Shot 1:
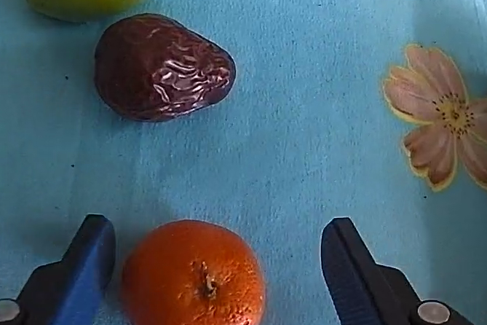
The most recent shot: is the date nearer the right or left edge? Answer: Left
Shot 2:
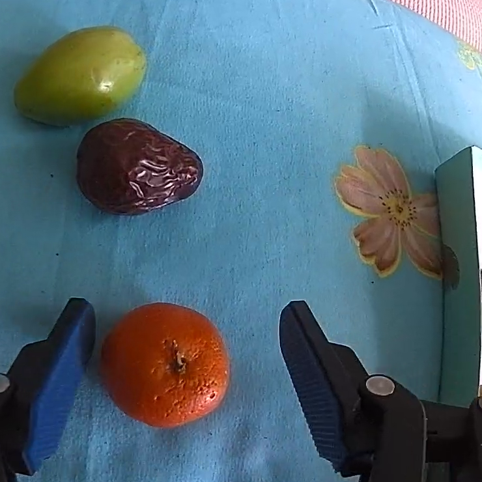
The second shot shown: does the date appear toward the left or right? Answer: Left
